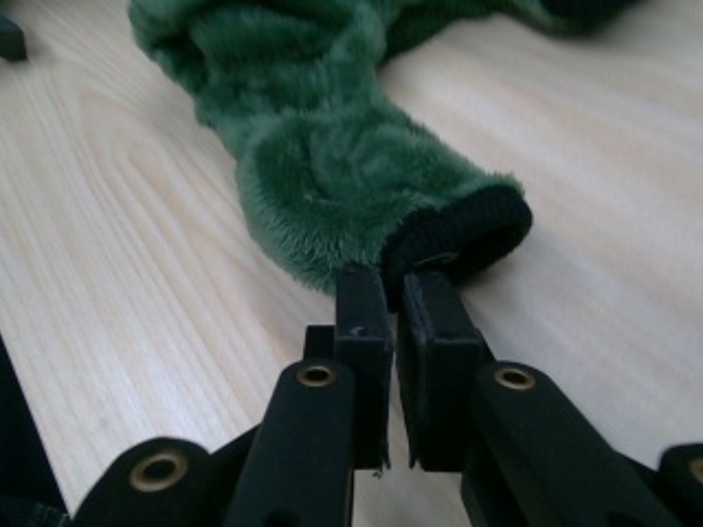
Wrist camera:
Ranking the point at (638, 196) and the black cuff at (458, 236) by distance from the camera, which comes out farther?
point at (638, 196)
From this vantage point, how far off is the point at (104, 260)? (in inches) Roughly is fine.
6
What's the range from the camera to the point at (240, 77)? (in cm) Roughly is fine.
17
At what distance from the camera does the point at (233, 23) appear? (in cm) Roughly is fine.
16
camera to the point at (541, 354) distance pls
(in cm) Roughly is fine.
12
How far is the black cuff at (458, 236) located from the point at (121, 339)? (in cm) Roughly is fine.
11
